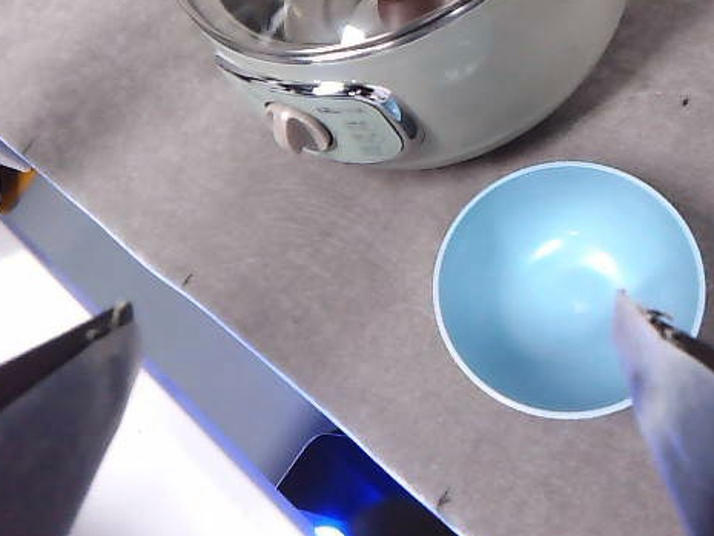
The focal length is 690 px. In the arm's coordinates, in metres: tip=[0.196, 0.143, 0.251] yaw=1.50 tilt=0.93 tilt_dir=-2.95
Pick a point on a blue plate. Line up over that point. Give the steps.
Blue plate: pixel (536, 258)
Spot straight below the gripper: (544, 477)
Gap right in the image ≈ 0.010 m
Gap up in the image ≈ 0.105 m
Image right, in the arm's axes = (cos(yaw), sin(yaw)) = (cos(1.50), sin(1.50)) = (0.071, 0.997)
Image up, in the arm's axes = (-sin(yaw), cos(yaw)) = (-0.997, 0.071)
Move = gap right × image right + gap up × image up = 0.010 × (0.071, 0.997) + 0.105 × (-0.997, 0.071) = (-0.104, 0.017) m
New position = tip + move = (0.196, 0.143) + (-0.104, 0.017) = (0.092, 0.160) m
Distance to move = √((-0.104)² + 0.017²) = 0.105 m
Lined up already (within 0.02 m)? 0.105 ≥ 0.02, so no
